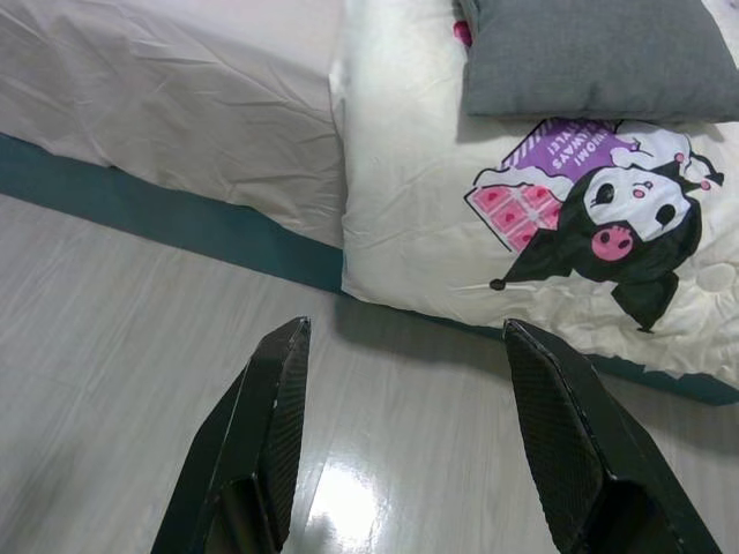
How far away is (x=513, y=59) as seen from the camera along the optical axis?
16.46 inches

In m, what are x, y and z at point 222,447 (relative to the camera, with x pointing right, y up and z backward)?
(-0.023, -0.027, -0.072)

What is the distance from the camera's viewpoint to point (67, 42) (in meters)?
0.50

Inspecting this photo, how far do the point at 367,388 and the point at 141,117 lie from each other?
1.689 feet

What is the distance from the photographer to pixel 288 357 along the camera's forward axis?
0.09 metres

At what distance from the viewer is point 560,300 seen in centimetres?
52.8

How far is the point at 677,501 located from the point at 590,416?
1.6 centimetres

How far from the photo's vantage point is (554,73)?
0.41 m

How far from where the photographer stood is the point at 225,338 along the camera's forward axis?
0.80 metres

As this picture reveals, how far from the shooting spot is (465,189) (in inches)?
18.62

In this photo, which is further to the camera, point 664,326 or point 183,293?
point 183,293

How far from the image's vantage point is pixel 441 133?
1.503ft

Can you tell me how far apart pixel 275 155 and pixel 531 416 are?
1.689 feet

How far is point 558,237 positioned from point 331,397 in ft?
1.48

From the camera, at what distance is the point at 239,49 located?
481 millimetres

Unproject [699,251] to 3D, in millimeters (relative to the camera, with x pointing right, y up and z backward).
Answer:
(342, 22, -487)

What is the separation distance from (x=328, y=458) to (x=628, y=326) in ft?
1.51

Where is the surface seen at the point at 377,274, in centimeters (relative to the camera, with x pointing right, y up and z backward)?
(0.9, -0.3, -54.9)

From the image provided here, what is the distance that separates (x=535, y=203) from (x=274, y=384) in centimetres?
43.6

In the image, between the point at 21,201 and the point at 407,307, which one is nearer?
the point at 407,307

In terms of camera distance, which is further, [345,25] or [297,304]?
[297,304]
